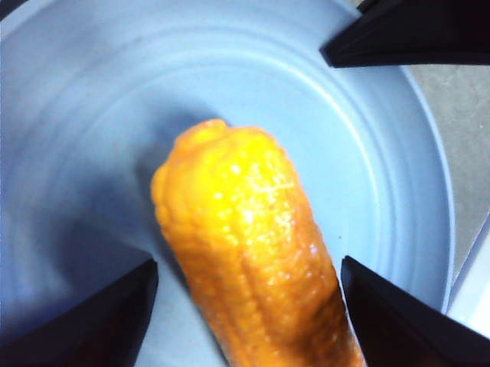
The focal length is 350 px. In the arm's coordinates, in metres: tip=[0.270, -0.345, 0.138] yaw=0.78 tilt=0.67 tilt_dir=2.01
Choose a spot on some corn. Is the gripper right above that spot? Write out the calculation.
Corn: at (249, 251)
Where the gripper would land: (253, 267)
Error right in the image ≈ -0.008 m
Error up in the image ≈ 0.003 m
Image right, in the arm's axes = (cos(yaw), sin(yaw)) = (cos(0.78), sin(0.78)) = (0.711, 0.703)
Image up, in the arm's axes = (-sin(yaw), cos(yaw)) = (-0.703, 0.711)
Move = error right × image right + error up × image up = -0.008 × (0.711, 0.703) + 0.003 × (-0.703, 0.711) = (-0.008, -0.003) m
Target = tip + move = (0.270, -0.345) + (-0.008, -0.003) = (0.262, -0.348) m
Length of the move = √((-0.008)² + (-0.003)²) = 0.009 m
Lined up (within 0.02 m)? 0.009 < 0.02, so yes
